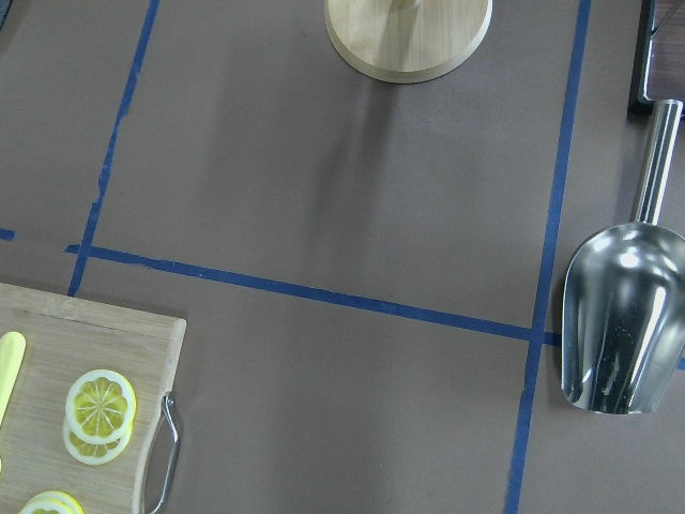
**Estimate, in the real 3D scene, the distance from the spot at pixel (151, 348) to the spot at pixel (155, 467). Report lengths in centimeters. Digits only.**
9.9

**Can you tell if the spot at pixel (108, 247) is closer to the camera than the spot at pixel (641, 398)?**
No

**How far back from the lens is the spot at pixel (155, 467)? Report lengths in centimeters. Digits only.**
41.1

